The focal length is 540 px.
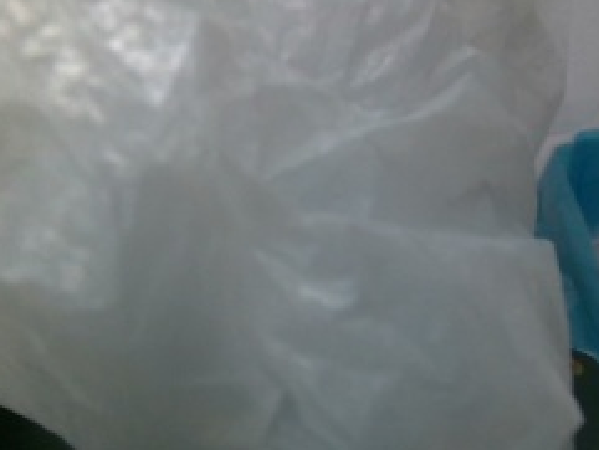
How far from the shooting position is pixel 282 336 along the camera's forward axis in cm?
6.2

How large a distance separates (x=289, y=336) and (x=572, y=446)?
0.035 m

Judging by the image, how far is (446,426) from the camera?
0.185 feet

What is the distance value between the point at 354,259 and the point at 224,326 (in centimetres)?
1.7

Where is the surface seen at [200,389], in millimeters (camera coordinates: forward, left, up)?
(65, 11, -19)

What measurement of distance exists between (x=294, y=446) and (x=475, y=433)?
2.0cm

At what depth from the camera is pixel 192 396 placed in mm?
65

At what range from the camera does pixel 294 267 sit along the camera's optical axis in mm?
64

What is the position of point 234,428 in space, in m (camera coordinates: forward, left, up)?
(0.062, 0.007, -0.023)

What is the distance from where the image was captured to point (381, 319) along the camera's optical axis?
60mm

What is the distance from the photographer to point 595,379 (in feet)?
0.221

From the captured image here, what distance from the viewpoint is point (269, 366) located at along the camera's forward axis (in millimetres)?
62

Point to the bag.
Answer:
(224,197)

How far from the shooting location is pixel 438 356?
5.8 centimetres
